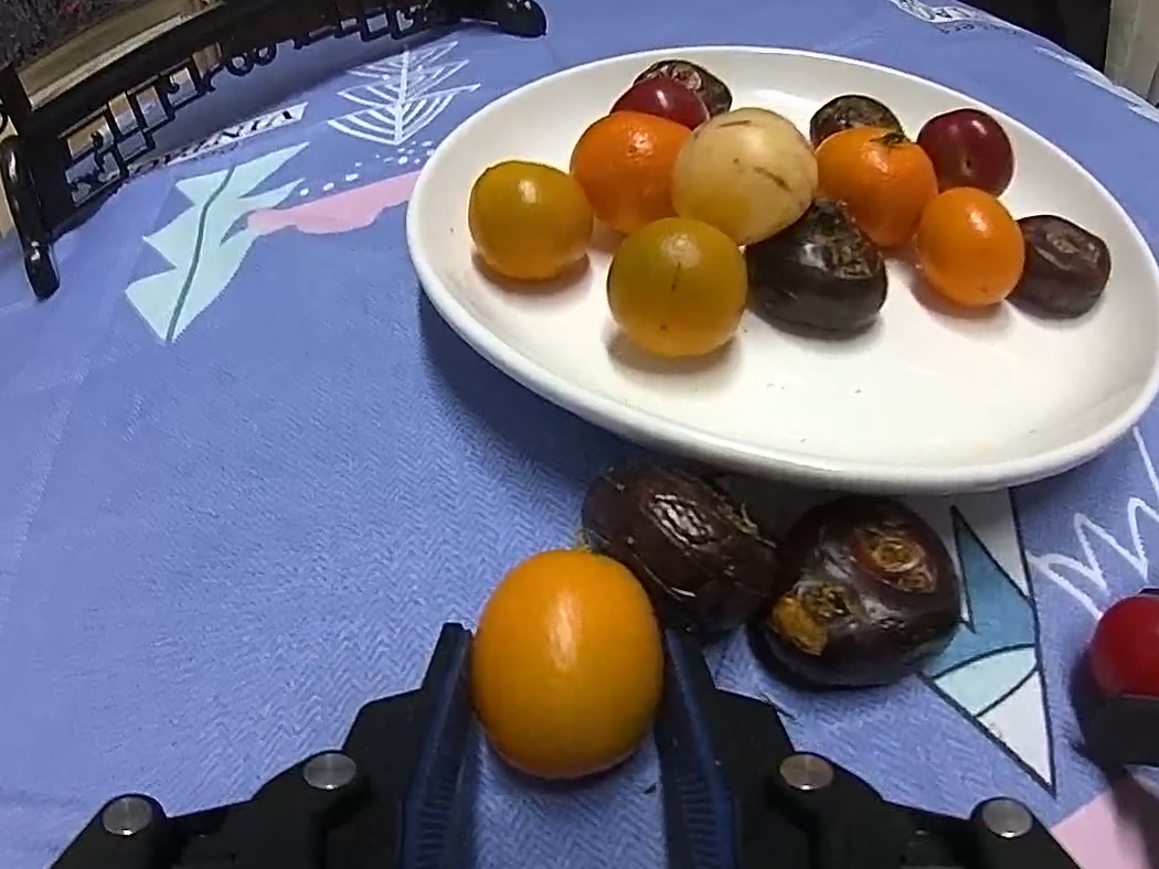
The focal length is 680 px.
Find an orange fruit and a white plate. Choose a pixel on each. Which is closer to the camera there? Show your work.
Orange fruit: at (564, 655), depth ≈ 10.5 cm
White plate: at (933, 401), depth ≈ 16.5 cm
Compare the depths: 10.5 < 16.5
Closer: orange fruit
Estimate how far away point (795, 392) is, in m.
0.17
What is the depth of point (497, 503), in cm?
16.9
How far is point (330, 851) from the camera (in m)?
0.07
